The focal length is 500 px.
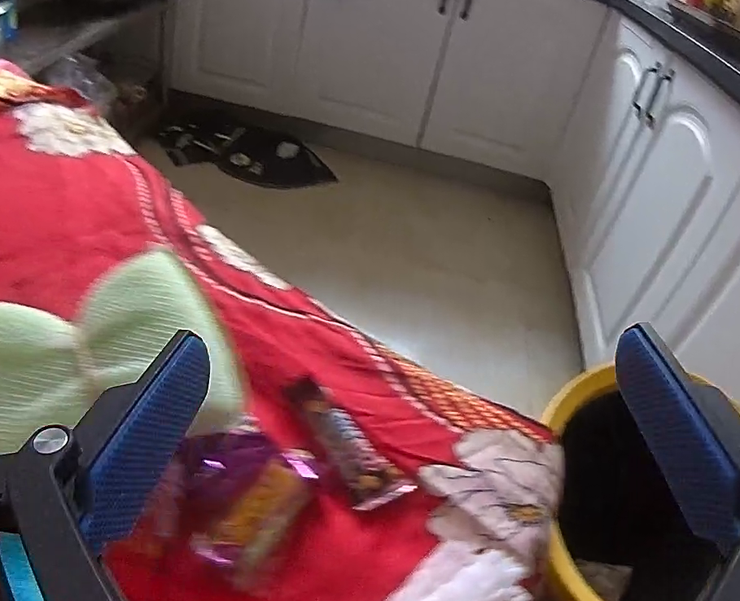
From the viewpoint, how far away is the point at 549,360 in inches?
43.16

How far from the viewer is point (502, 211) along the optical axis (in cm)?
148.1

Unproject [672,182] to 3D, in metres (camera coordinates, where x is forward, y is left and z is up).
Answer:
(0.728, -0.517, 0.183)

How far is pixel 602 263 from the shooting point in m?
0.978

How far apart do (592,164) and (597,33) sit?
386mm

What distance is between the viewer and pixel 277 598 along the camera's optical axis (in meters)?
0.193

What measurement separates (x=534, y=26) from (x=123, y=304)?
1.311 m

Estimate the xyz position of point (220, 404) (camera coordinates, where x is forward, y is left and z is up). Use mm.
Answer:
(191, 59, -43)

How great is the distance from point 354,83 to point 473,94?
13.73 inches

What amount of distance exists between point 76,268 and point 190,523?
18.2cm

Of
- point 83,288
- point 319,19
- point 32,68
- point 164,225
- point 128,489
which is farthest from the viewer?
point 319,19

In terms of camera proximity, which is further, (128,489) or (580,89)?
(580,89)

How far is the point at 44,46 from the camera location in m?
0.855

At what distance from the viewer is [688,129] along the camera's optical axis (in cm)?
68.7

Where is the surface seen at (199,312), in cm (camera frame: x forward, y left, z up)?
(20.4, 7.2, -0.7)

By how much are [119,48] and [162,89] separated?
0.207 meters

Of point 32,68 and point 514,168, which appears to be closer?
point 32,68

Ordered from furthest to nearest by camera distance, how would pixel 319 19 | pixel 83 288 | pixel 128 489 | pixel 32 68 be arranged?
pixel 319 19
pixel 32 68
pixel 83 288
pixel 128 489

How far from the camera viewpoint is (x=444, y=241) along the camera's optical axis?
133.8 centimetres

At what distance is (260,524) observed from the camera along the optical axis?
0.663 ft

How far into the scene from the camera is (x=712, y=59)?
562mm

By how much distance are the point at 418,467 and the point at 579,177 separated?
114.0cm
